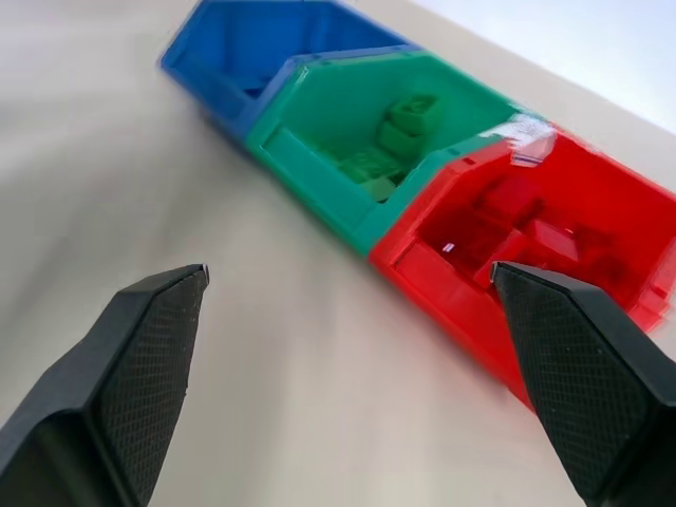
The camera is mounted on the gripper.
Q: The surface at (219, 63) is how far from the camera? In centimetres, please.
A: 35.2 cm
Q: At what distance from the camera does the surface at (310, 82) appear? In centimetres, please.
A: 27.3 cm
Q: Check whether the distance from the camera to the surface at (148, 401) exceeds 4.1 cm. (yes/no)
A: yes
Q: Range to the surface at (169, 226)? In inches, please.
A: 9.8 in
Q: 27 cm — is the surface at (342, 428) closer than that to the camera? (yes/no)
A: yes
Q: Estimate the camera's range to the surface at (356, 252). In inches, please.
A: 10.3 in
